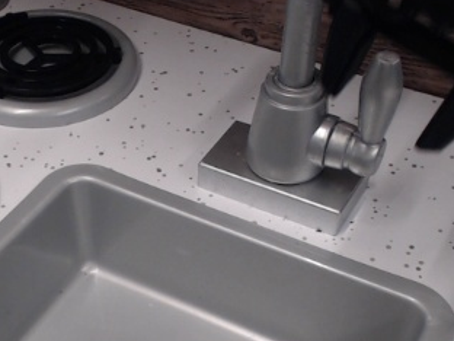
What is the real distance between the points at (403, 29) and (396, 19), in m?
0.006
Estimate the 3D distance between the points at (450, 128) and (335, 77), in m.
0.06
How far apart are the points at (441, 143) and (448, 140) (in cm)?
0.4
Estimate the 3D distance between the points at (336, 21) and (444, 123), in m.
0.07
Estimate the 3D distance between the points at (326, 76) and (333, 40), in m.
0.02
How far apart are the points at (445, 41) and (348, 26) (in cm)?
4.3
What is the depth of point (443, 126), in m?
0.41
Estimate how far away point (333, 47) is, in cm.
41.2
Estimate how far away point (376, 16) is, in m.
0.40
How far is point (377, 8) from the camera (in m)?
0.40
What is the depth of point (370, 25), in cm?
39.7
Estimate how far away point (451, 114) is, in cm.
40.0
